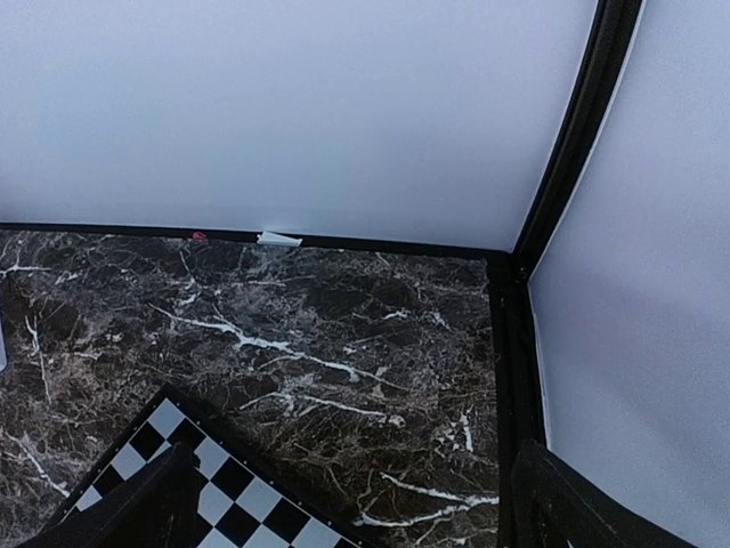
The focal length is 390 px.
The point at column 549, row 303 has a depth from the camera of 447mm.
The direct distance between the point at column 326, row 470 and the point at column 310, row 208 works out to 319mm.
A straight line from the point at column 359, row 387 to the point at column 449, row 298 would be 154mm long.
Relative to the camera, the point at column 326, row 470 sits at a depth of 336mm.
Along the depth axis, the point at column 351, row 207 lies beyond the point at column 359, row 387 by 106mm.
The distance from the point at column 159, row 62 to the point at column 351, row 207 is 296mm.
